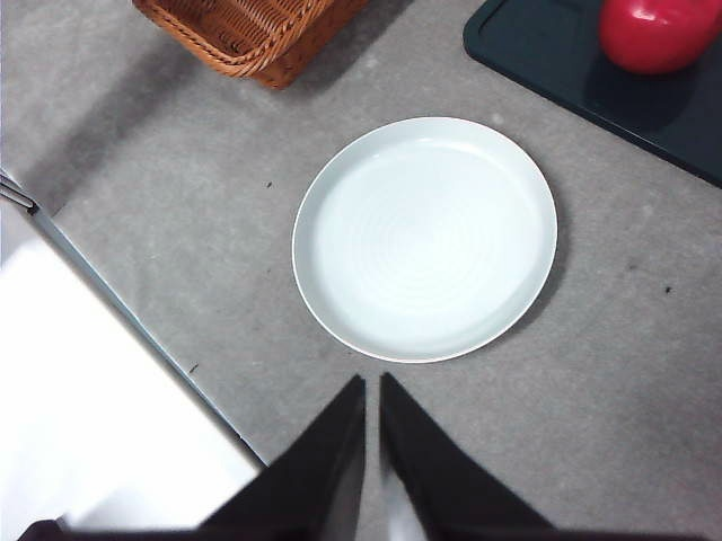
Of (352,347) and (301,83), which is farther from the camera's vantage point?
(301,83)

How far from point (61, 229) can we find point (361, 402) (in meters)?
0.465

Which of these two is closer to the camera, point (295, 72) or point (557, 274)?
point (557, 274)

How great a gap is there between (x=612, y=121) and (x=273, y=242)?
264 millimetres

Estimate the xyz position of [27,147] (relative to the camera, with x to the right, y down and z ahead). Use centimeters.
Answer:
(-34.9, -12.5, 52.1)

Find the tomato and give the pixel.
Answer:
[657, 30]

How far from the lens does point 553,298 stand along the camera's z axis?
1.094ft

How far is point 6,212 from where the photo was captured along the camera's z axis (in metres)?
0.494

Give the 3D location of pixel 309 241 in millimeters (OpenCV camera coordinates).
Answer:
(-46, -21, 384)

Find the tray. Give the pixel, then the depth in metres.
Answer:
(564, 58), 0.386 metres

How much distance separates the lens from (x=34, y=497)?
38.3 centimetres

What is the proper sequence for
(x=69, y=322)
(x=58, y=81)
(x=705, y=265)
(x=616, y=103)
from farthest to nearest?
1. (x=58, y=81)
2. (x=69, y=322)
3. (x=616, y=103)
4. (x=705, y=265)

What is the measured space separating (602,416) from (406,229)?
0.176 meters

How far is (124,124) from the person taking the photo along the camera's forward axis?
0.494 meters

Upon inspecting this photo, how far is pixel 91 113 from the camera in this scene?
0.512 m

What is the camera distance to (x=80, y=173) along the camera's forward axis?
0.487 meters

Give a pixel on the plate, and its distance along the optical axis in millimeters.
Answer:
(426, 236), 368 millimeters

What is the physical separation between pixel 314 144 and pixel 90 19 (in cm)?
34.3

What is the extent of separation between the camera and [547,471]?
301 mm

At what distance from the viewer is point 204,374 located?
38.1cm
